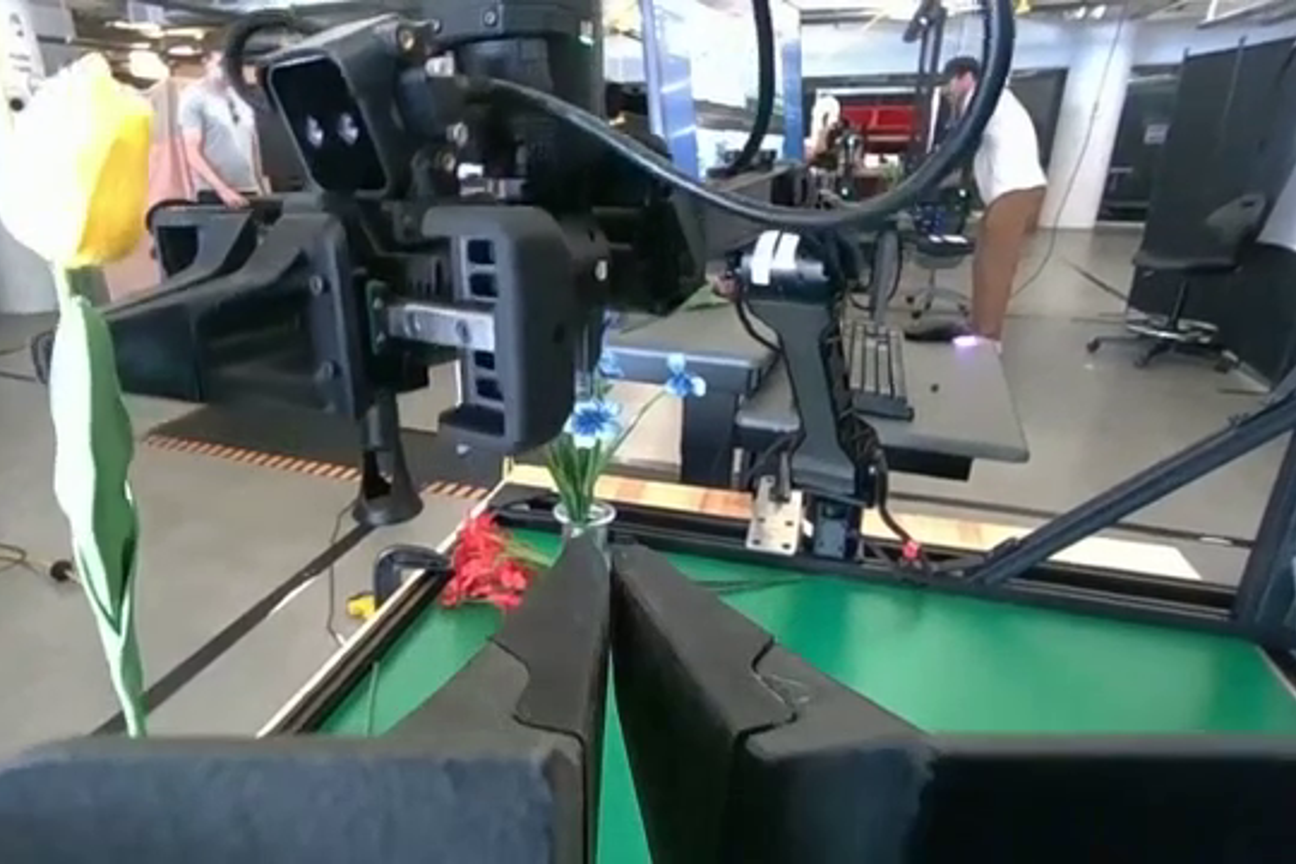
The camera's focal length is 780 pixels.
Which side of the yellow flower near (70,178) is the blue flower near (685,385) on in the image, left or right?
right
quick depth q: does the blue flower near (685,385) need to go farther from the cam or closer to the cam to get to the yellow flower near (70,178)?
closer
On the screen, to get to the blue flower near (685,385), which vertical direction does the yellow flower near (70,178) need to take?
down
